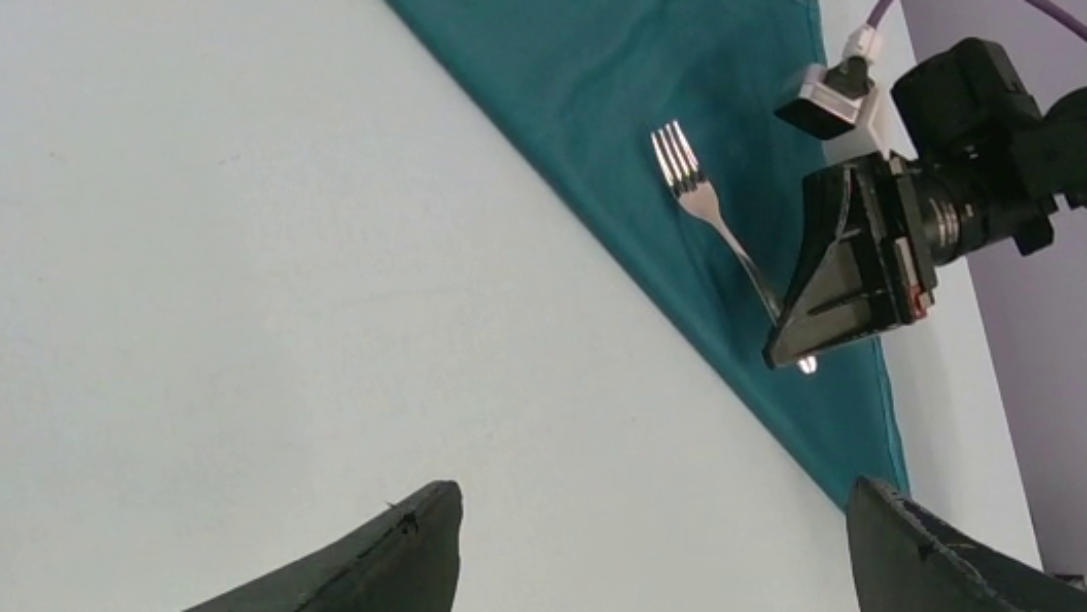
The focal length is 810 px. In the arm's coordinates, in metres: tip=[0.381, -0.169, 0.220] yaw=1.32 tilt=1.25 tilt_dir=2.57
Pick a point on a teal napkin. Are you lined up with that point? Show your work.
Teal napkin: pixel (587, 29)
Spot straight below the gripper: (272, 551)
Offset right in the image ≈ 0.137 m
Offset up in the image ≈ 0.295 m
Image right, in the arm's axes = (cos(yaw), sin(yaw)) = (cos(1.32), sin(1.32)) = (0.248, 0.969)
Image up, in the arm's axes = (-sin(yaw), cos(yaw)) = (-0.969, 0.248)
Move = offset right · image right + offset up · image up = 0.137 · (0.248, 0.969) + 0.295 · (-0.969, 0.248) = (-0.252, 0.206) m
Target = tip + move = (0.381, -0.169) + (-0.252, 0.206) = (0.129, 0.037) m
Length of the move = √((-0.252)² + 0.206²) = 0.325 m
Lined up (within 0.02 m)? 0.325 ≥ 0.02, so no
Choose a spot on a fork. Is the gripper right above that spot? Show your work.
Fork: pixel (688, 184)
Spot straight below the gripper: (272, 551)
Offset right in the image ≈ 0.216 m
Offset up in the image ≈ 0.227 m
Image right, in the arm's axes = (cos(yaw), sin(yaw)) = (cos(1.32), sin(1.32)) = (0.248, 0.969)
Image up, in the arm's axes = (-sin(yaw), cos(yaw)) = (-0.969, 0.248)
Move = offset right · image right + offset up · image up = 0.216 · (0.248, 0.969) + 0.227 · (-0.969, 0.248) = (-0.166, 0.266) m
Target = tip + move = (0.381, -0.169) + (-0.166, 0.266) = (0.215, 0.097) m
Length of the move = √((-0.166)² + 0.266²) = 0.314 m
Lined up (within 0.02 m)? 0.314 ≥ 0.02, so no
